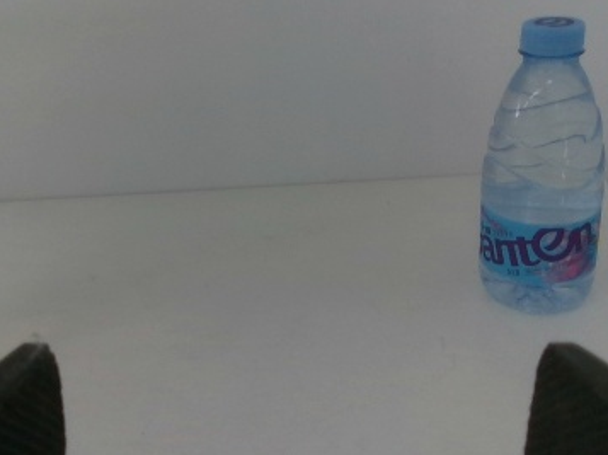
0.1 m forward along the gripper axis — would that still leave it short of the bottle at (545, 152)?
=> Yes
Give the lateral move that would center the gripper on the bottle at (545, 152).
=> 0.149 m right
